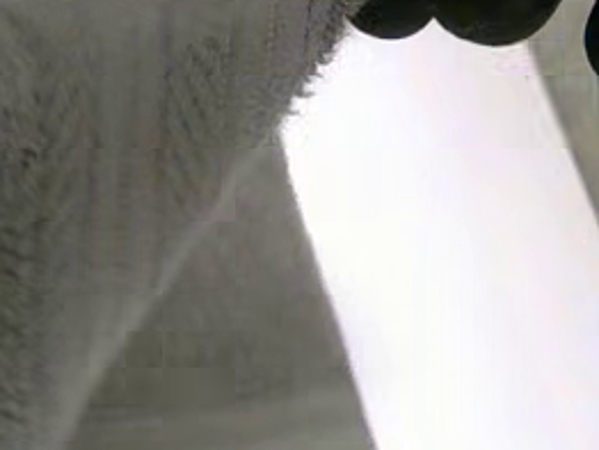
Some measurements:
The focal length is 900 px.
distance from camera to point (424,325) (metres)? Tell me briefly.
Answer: The estimated depth of point (424,325) from the camera is 0.508 metres.
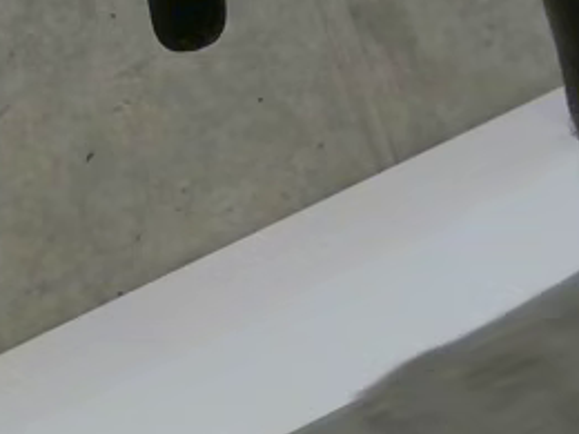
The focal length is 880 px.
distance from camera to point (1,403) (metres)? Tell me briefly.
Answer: The estimated depth of point (1,403) from the camera is 0.491 metres.
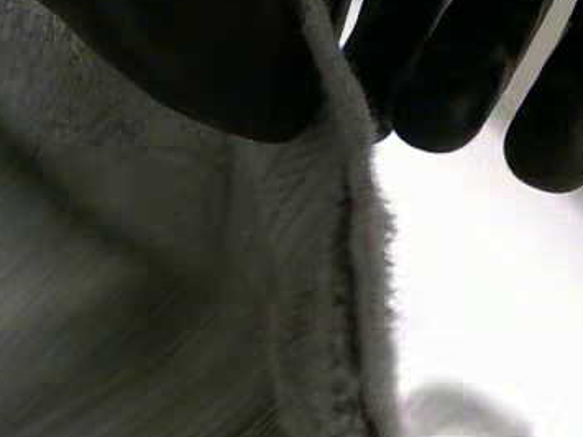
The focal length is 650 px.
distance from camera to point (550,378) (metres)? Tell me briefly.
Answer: The estimated depth of point (550,378) from the camera is 0.424 metres.
